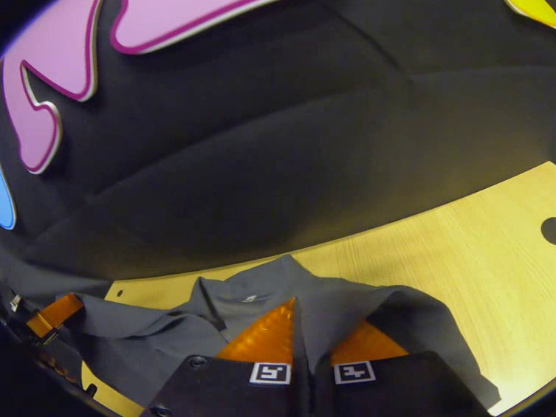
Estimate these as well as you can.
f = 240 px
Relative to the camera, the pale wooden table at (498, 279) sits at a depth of 17.1 cm.
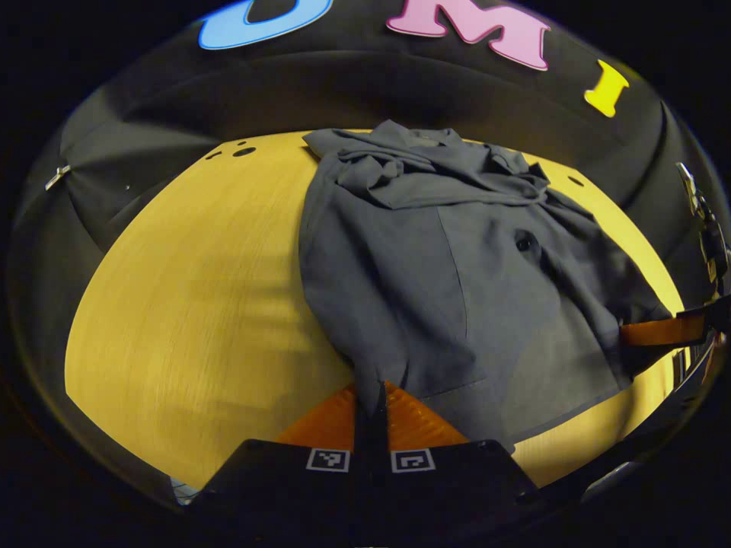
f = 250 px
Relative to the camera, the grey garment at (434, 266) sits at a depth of 21.4 cm.
